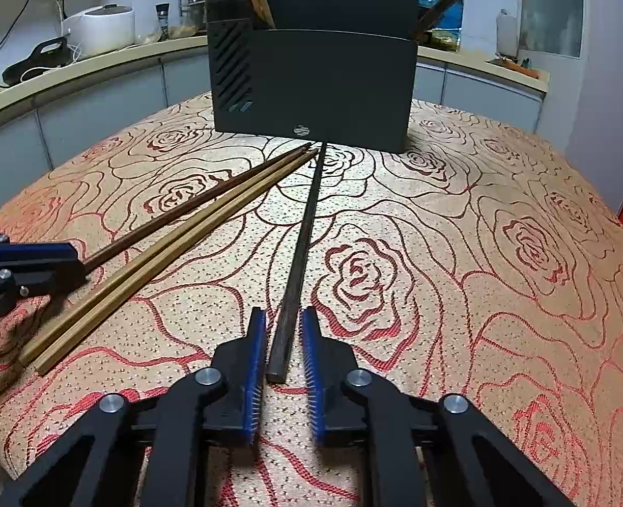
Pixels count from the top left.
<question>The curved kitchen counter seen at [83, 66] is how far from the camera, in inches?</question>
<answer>The depth is 18.9 inches.</answer>
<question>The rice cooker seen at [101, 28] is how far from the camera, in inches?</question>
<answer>The depth is 26.8 inches.</answer>
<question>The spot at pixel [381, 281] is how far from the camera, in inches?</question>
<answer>The depth is 6.2 inches.</answer>
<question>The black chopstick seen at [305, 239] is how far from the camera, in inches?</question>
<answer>The depth is 6.9 inches.</answer>
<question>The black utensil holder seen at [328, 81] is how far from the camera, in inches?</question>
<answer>The depth is 10.2 inches.</answer>
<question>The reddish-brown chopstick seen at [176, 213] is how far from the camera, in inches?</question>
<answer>The depth is 7.5 inches.</answer>
